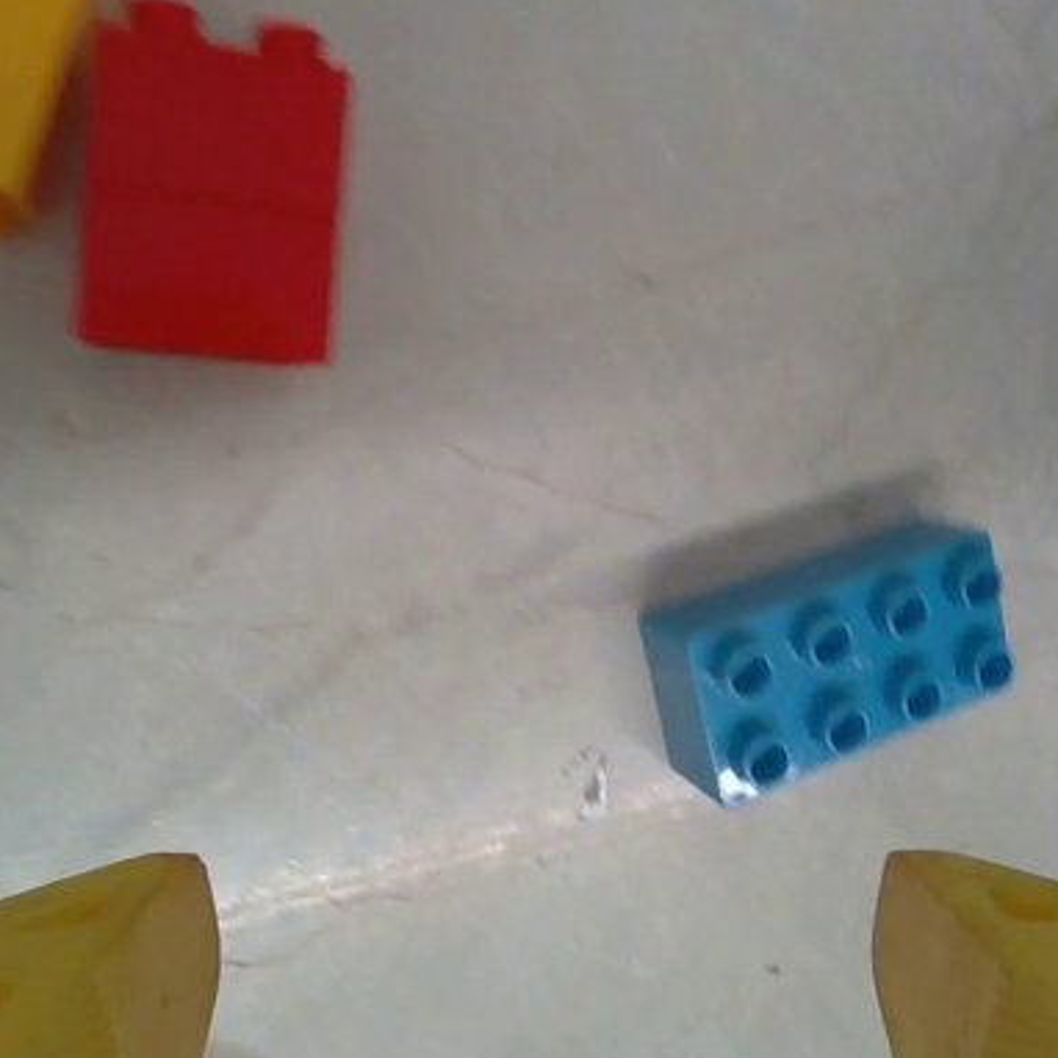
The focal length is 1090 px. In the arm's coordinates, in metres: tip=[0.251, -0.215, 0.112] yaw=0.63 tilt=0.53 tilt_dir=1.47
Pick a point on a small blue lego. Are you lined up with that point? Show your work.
Small blue lego: pixel (793, 666)
Going straight down, the gripper lands at: (335, 679)
Offset right in the picture ≈ 0.074 m
Offset up in the picture ≈ -0.001 m
Picture right, in the arm's axes = (cos(yaw), sin(yaw)) = (cos(0.63), sin(0.63)) = (0.808, 0.589)
Picture up, in the arm's axes = (-sin(yaw), cos(yaw)) = (-0.589, 0.808)
Move = offset right * picture right + offset up * picture up = 0.074 * (0.808, 0.589) + (-0.001) * (-0.589, 0.808) = (0.060, 0.043) m
New position = tip + move = (0.251, -0.215) + (0.060, 0.043) = (0.311, -0.172) m
Length of the move = sqrt(0.060^2 + 0.043^2) = 0.074 m
Lined up (within 0.02 m)? 0.074 >= 0.02, so no
